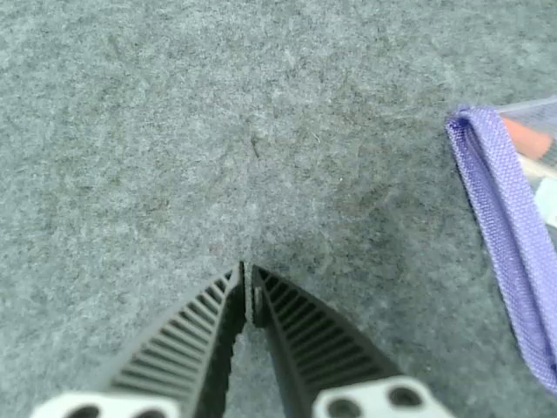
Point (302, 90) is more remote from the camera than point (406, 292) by 28 mm.
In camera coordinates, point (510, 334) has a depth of 151 mm.
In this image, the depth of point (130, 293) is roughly 154 mm.
